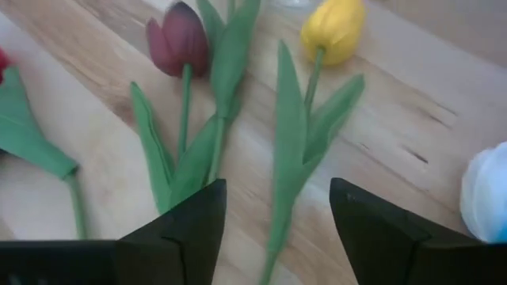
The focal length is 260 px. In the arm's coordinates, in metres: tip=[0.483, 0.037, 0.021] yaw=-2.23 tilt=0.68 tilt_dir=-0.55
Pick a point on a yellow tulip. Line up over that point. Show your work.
Yellow tulip: pixel (334, 29)
Going straight down, the gripper lands at: (278, 194)
Offset right in the picture ≈ 0.034 m
Offset up in the picture ≈ 0.088 m
Picture right, in the arm's axes = (cos(yaw), sin(yaw)) = (cos(-2.23), sin(-2.23)) = (-0.612, -0.790)
Picture up, in the arm's axes = (-sin(yaw), cos(yaw)) = (0.790, -0.612)
Move = offset right × picture right + offset up × picture up = 0.034 × (-0.612, -0.790) + 0.088 × (0.790, -0.612) = (0.049, -0.081) m
Target = tip + move = (0.483, 0.037) + (0.049, -0.081) = (0.532, -0.044) m
Length of the move = √(0.049² + (-0.081)²) = 0.095 m
Lined up already (within 0.02 m)? 0.095 ≥ 0.02, so no
